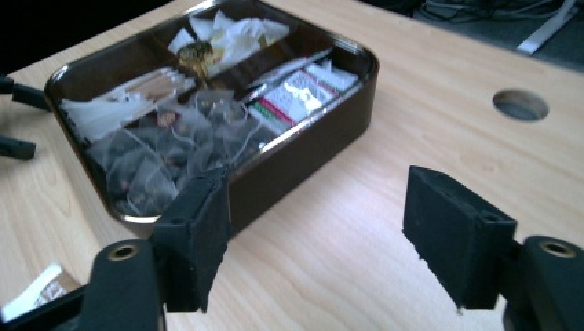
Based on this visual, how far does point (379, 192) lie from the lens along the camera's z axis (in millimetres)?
258

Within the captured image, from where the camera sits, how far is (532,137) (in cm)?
27.9

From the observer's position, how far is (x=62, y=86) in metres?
0.30

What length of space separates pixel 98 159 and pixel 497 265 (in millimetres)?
262

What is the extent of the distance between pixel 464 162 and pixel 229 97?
0.22m

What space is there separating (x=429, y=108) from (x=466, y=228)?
0.28m

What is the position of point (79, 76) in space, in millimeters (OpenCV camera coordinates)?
(-227, -95, 318)

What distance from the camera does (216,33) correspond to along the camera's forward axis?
0.36 metres

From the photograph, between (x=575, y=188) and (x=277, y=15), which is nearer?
(x=575, y=188)

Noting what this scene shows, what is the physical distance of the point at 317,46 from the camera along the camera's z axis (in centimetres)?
32.3

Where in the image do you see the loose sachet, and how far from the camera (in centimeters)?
(35, 295), 23.1 centimeters

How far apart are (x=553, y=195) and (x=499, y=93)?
0.13 meters

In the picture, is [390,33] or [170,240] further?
[390,33]

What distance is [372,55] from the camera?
27.3 centimetres

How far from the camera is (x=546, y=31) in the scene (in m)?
1.45

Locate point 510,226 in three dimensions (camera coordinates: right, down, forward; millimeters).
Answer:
(49, 14, 66)

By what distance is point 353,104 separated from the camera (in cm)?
25.2

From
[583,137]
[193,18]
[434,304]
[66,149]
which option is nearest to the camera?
[434,304]
